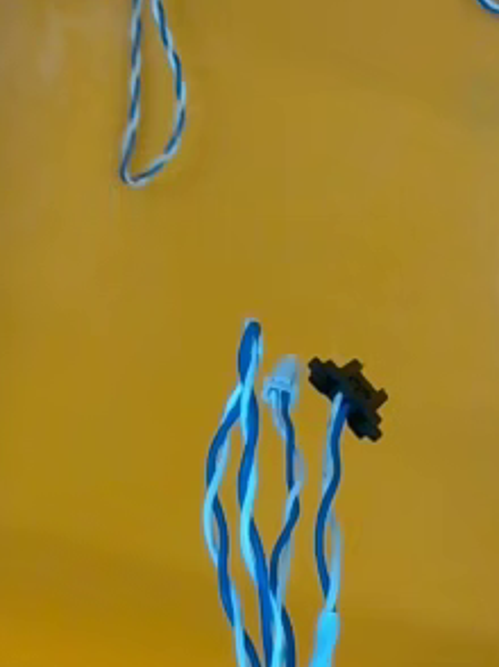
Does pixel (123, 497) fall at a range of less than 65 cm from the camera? yes
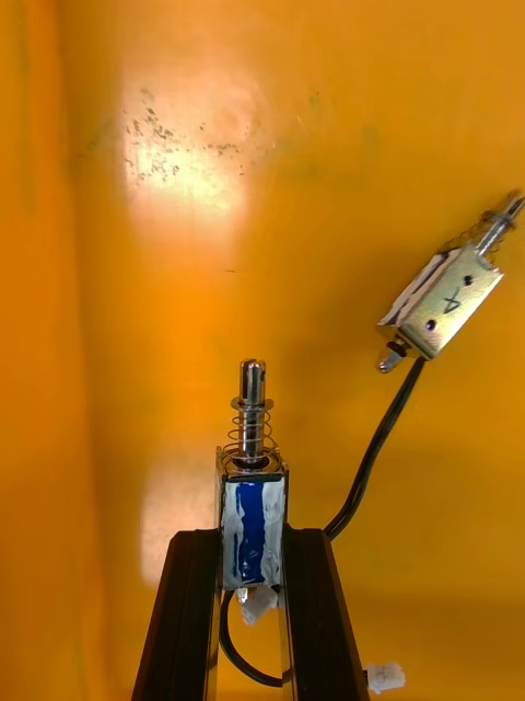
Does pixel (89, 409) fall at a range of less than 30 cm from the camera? yes
